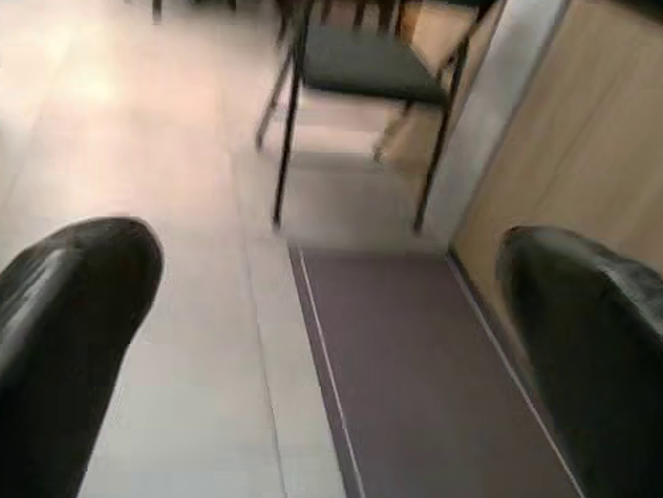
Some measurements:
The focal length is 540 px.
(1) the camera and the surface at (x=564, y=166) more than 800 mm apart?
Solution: Yes
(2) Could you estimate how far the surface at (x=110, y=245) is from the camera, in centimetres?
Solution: Around 7.9 cm
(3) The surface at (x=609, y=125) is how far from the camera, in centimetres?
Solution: Around 99.9 cm
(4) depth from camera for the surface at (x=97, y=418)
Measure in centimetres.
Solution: Around 7.9 cm
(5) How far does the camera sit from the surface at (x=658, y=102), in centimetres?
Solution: Around 91.6 cm
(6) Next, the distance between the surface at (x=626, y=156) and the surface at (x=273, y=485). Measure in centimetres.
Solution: Around 82.9 cm
